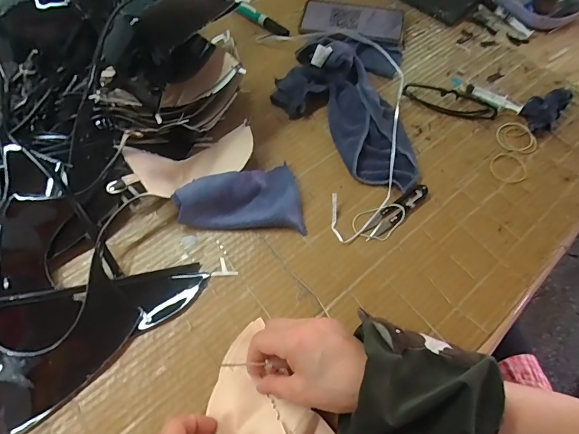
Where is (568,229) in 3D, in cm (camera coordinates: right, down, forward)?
(35.0, 1.6, 45.1)

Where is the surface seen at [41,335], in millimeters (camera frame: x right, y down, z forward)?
(-242, 116, 390)

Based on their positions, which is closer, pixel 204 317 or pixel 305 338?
pixel 305 338

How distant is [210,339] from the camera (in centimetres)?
39.8

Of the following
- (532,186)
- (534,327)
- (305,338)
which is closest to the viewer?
(305,338)

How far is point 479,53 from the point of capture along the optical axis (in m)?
0.594

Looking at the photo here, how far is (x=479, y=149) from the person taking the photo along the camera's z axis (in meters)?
0.500

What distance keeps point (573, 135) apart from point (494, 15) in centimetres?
25.6

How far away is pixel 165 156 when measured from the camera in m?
0.483

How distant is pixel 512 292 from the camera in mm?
415

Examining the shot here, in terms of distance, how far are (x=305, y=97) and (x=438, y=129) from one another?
0.628 ft

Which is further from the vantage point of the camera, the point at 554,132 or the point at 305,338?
the point at 554,132

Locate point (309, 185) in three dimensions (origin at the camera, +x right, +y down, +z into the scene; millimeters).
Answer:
(26, -40, 485)

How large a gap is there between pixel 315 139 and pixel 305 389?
0.323 m

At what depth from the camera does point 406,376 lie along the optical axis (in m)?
0.298

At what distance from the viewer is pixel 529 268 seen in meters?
0.423

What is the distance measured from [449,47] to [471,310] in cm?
42.1

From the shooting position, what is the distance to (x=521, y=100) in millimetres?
542

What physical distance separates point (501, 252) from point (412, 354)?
8.09 inches

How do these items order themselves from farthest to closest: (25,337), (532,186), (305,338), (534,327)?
(534,327), (532,186), (25,337), (305,338)

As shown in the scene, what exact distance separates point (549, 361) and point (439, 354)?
45.12 inches

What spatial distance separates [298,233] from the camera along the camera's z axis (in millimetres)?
453

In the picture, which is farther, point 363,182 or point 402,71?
point 402,71
